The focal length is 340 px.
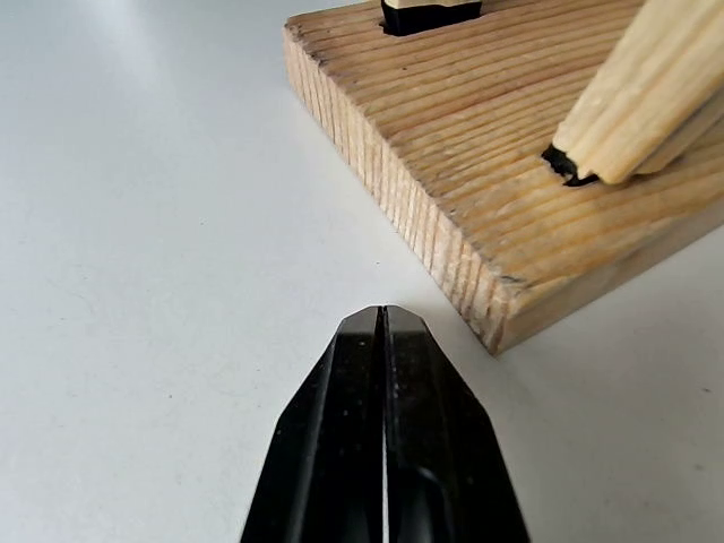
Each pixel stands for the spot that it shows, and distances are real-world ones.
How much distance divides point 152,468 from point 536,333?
0.11 meters

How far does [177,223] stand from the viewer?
0.12m

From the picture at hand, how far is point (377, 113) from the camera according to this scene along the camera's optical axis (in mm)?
116

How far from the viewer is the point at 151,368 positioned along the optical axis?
95 mm

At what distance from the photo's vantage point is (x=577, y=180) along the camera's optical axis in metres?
0.10

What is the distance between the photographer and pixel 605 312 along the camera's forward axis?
10.7cm

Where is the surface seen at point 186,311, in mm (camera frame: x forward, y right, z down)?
(104, -57, 5)

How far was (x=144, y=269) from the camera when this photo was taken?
0.11m

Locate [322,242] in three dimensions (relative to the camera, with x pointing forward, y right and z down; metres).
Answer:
(0.119, -0.018, -0.018)

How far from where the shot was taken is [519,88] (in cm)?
12.5

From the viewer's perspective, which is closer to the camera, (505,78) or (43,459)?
(43,459)

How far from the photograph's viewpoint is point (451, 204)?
96 millimetres

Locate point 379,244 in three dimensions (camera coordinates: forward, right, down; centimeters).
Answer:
(11.9, 0.2, -1.7)

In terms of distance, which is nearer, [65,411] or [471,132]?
[65,411]

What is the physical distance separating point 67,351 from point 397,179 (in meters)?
0.11

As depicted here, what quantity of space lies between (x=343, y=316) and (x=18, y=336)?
3.76 inches

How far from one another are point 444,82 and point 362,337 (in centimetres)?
10.3

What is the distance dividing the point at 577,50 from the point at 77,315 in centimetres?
20.5

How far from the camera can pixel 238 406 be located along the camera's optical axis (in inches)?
3.56

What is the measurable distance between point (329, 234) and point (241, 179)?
0.144 feet

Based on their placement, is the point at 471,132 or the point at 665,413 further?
the point at 471,132
